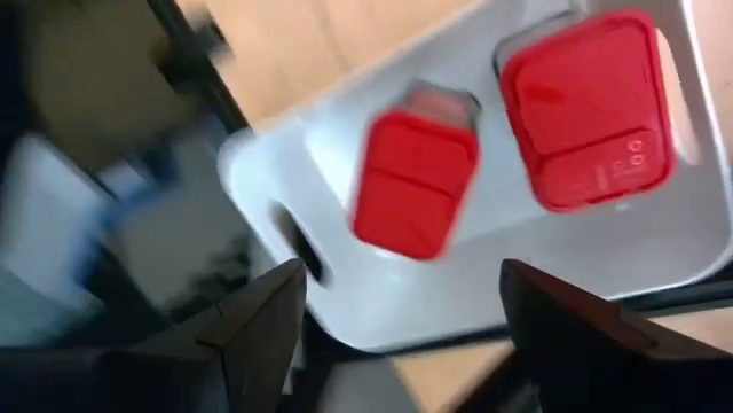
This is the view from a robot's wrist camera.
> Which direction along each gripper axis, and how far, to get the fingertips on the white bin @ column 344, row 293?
Shift 2.7 centimeters to the left, 7.6 centimeters down and 10.4 centimeters forward.
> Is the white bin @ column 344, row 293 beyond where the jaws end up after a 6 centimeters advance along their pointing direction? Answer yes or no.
Yes
